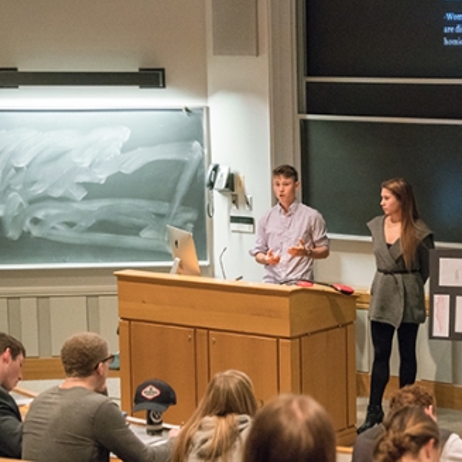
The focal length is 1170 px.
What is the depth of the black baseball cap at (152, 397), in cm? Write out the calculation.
Edge pixels: (133, 397), (176, 397)
True span ≈ 16.7 cm
Span in the image = 176 − 133 = 43 px
Depth = focal length × true span / span in the image = 1170 × 16.7 / 43 = 454.4 cm
